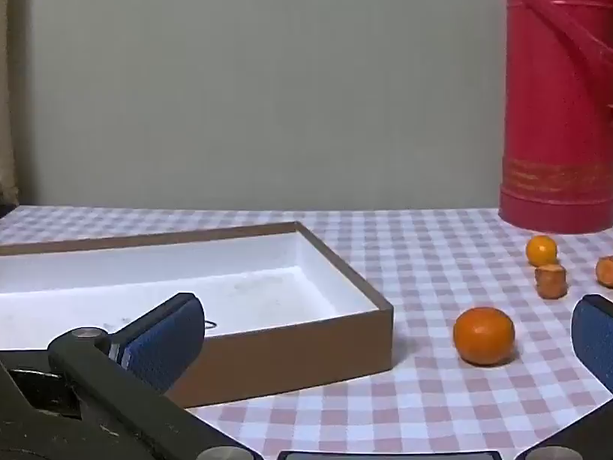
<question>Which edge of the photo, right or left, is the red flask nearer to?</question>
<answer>right</answer>
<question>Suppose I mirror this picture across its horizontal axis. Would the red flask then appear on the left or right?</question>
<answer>right</answer>
